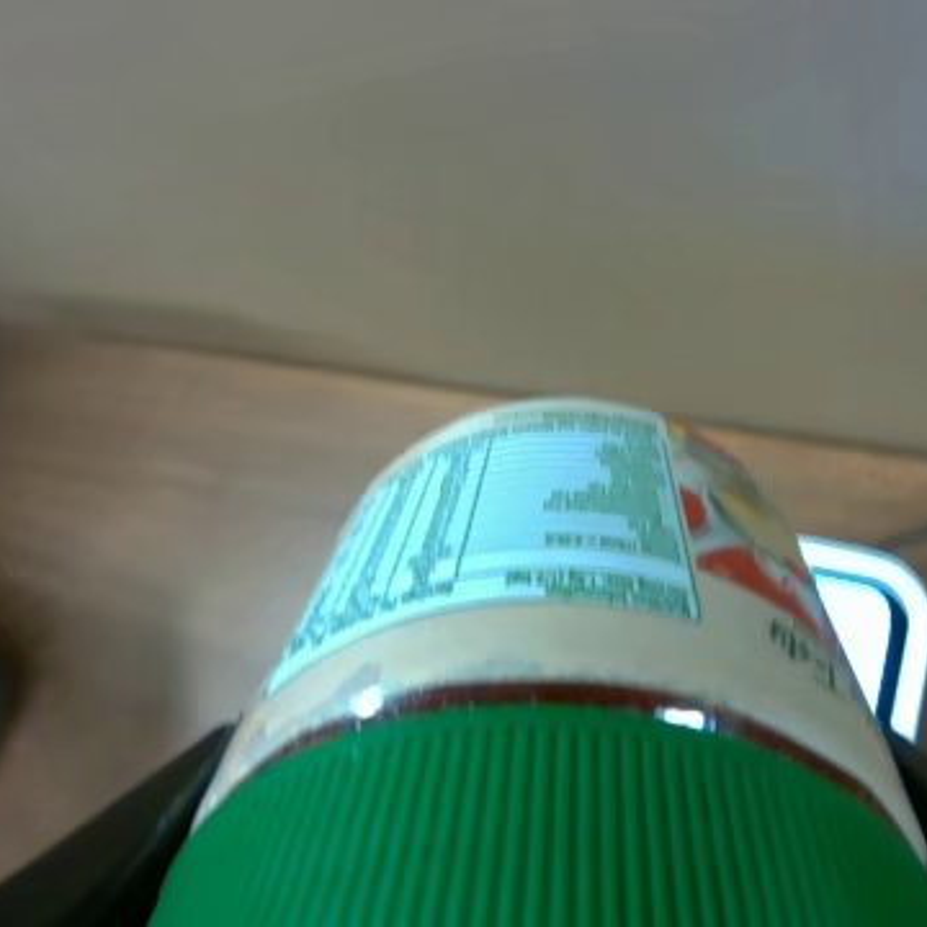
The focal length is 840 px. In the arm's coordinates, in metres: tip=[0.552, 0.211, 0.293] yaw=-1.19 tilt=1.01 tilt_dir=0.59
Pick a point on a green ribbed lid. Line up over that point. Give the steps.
Green ribbed lid: pixel (485, 814)
Where the gripper would land: (559, 767)
Offset right in the picture ≈ 0.008 m, ignoring height (the point only appears left of the landing spot because of the viewpoint)
Offset up in the picture ≈ -0.011 m
Picture right, in the arm's axes = (cos(yaw), sin(yaw)) = (cos(-1.19), sin(-1.19)) = (0.372, -0.928)
Picture up, in the arm's axes = (-sin(yaw), cos(yaw)) = (0.928, 0.372)
Move = offset right × picture right + offset up × picture up = 0.008 × (0.372, -0.928) + (-0.011) × (0.928, 0.372) = (-0.007, -0.012) m
Target = tip + move = (0.552, 0.211) + (-0.007, -0.012) = (0.545, 0.199) m
Distance to move = √((-0.007)² + (-0.012)²) = 0.014 m
Lined up to begin with (within 0.02 m)? 0.014 < 0.02, so yes
